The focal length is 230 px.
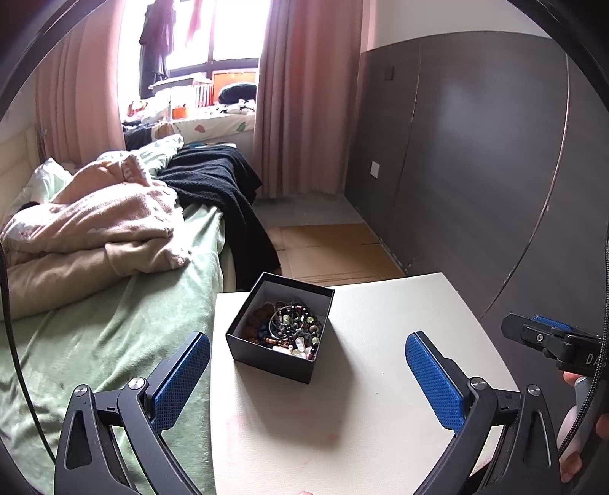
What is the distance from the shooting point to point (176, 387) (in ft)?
0.226

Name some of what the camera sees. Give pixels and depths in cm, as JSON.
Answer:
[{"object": "bed", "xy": [113, 324], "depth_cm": 27.3}, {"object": "jewelry", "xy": [289, 329], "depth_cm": 28.8}, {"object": "white bench", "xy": [380, 380], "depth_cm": 26.7}]

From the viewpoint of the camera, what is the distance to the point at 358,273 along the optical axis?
3.622 feet

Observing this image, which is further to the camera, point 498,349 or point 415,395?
point 498,349

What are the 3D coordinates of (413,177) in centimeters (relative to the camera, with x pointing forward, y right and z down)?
(96.4, 50.3, -40.9)

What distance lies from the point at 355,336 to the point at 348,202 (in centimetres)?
152.5

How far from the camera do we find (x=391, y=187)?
3.819 feet

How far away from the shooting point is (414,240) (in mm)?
1022

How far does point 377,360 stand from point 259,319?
16.9 cm

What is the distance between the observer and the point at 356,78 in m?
1.175

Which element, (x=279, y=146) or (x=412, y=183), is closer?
(x=412, y=183)

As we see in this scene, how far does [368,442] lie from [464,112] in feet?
3.231

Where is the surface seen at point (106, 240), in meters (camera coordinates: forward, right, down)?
(0.329, -0.388, -0.048)

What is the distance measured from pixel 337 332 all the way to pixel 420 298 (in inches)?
6.87

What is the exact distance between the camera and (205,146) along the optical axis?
3.855 ft

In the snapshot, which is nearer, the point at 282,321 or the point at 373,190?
the point at 282,321

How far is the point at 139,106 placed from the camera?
1482mm

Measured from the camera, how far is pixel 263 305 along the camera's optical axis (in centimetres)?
33.8
